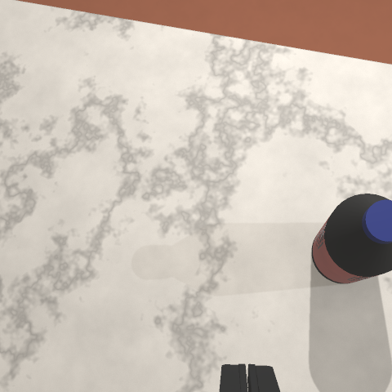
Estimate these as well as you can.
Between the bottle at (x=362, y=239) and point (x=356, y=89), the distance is 275mm.
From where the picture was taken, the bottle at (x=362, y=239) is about 353mm away.
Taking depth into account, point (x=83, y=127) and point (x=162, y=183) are 128mm apart.
